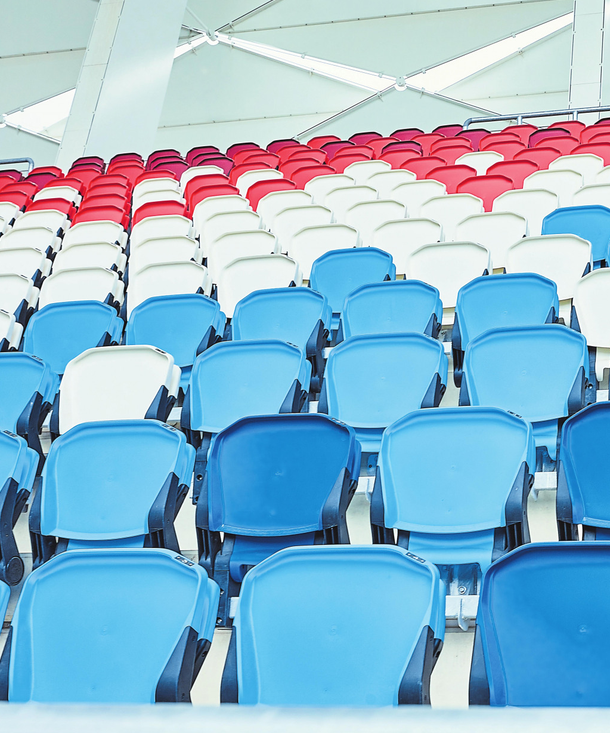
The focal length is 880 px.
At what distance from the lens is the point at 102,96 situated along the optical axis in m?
12.2

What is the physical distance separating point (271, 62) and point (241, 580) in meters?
14.6

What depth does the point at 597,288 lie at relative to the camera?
429cm

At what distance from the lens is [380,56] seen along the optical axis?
15852 mm

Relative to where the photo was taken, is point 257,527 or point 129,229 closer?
point 257,527

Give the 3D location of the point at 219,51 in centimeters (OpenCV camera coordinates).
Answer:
(-158, -581, 1636)

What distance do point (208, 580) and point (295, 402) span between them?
1.44 m

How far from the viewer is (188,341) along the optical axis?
16.2ft

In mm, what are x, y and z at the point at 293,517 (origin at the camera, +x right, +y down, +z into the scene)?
(-41, 525, 3067)

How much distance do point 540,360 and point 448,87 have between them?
13.1m

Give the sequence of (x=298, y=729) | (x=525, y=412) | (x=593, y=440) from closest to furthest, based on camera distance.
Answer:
(x=298, y=729) → (x=593, y=440) → (x=525, y=412)

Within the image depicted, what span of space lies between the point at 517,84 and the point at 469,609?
1428cm

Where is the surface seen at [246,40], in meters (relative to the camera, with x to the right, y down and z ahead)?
(-1.08, -6.00, 16.37)

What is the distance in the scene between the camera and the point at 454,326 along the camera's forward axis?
4455 millimetres

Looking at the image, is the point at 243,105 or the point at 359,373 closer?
the point at 359,373

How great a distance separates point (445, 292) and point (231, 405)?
1.80 meters

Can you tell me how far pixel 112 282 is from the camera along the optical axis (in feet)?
19.6

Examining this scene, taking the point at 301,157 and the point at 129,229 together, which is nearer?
the point at 129,229

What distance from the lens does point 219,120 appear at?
16.2 metres

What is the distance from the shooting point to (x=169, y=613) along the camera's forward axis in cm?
249

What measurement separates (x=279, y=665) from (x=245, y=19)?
15.8 m

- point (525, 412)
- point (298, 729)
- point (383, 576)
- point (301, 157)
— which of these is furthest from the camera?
point (301, 157)

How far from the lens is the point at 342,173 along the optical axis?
8777 millimetres
